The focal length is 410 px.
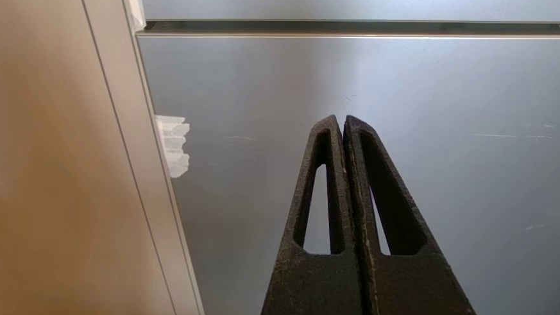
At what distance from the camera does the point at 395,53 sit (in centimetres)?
44.2

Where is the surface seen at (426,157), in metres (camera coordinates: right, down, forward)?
(0.187, 0.000, 0.520)

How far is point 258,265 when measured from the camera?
0.670 metres

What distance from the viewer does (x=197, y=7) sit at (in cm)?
43.9

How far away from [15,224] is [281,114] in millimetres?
556

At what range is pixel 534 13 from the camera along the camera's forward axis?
1.331 feet

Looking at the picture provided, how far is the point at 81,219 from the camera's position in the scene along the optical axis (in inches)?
29.84

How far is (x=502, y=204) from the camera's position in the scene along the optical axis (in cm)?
56.0

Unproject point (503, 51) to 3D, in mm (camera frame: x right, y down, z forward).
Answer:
(240, -115, 429)

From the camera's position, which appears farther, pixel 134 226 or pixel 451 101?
pixel 134 226

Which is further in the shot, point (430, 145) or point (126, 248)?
point (126, 248)

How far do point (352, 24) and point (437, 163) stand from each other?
215 millimetres

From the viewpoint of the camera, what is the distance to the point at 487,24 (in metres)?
0.426

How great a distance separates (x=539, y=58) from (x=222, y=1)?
34.6 centimetres

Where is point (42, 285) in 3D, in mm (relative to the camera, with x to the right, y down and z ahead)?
(-465, 249, 855)

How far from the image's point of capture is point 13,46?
0.572 metres

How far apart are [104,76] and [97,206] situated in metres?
0.260

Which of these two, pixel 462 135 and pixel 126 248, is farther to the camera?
pixel 126 248

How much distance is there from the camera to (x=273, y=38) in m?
0.445

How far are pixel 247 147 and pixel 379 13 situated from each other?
0.743 ft

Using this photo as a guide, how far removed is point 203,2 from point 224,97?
10.8cm
